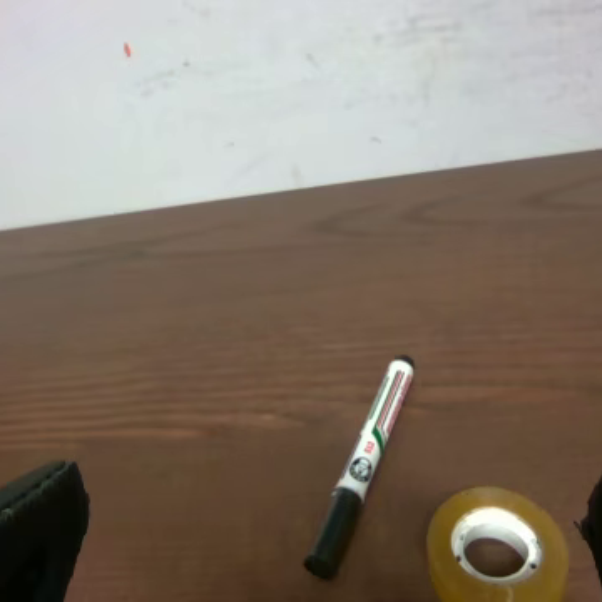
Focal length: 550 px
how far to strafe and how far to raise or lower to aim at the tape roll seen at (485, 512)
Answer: right by 6.7 centimeters; down by 11.1 centimeters
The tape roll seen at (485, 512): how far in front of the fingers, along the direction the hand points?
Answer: approximately 9.8 centimeters
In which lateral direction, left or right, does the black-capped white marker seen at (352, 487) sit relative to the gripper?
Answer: right
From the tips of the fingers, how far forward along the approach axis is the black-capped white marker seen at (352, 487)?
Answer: approximately 12.4 centimeters
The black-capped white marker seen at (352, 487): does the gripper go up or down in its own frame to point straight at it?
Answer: down
